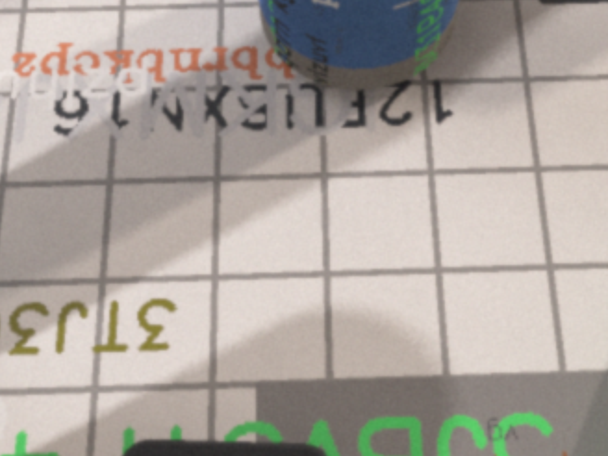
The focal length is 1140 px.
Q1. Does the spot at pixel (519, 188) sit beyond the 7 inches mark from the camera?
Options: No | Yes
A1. Yes

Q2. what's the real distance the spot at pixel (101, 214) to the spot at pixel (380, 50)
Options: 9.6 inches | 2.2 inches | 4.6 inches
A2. 4.6 inches

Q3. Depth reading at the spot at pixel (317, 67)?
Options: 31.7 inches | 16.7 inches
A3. 16.7 inches

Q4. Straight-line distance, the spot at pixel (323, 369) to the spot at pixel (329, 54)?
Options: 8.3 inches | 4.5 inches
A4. 4.5 inches

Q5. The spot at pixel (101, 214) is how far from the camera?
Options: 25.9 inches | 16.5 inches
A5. 16.5 inches

